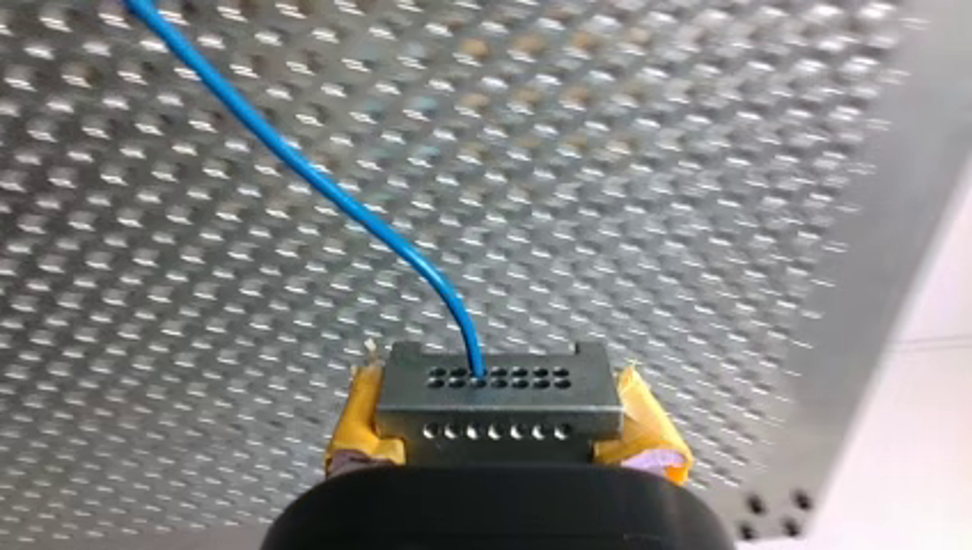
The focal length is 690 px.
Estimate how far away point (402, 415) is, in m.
0.126
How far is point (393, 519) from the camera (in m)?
0.083
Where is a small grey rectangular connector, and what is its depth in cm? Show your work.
Location: (530, 413)
Edges: (379, 404), (620, 404)
Span in the image = 620 - 379 = 241 px
Actual span: about 4.4 cm
Distance from the camera = focal length * actual span / span in the image = 690 * 4.4 / 241 = 12.6 cm
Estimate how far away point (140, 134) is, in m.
0.264
